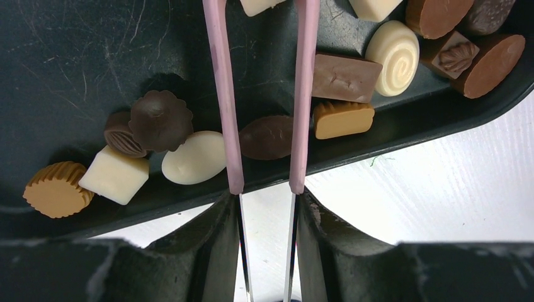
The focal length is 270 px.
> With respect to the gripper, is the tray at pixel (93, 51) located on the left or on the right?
Left
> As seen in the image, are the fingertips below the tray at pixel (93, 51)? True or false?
True
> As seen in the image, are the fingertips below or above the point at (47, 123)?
Below
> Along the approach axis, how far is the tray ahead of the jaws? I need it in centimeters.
Approx. 3.5 centimetres
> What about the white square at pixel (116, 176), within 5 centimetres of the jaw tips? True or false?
False
